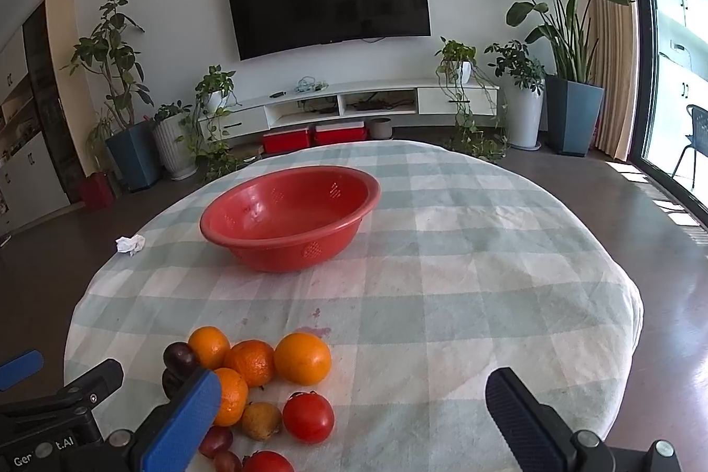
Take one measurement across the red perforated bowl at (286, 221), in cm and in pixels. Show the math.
Real size: about 16.8 cm
Edge pixels: (204, 237), (376, 203)
Apparent size = sqrt((376 - 204)^2 + (237 - 203)^2) = 175 px
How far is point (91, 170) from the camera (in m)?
2.176
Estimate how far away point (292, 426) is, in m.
0.179
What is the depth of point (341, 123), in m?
2.030
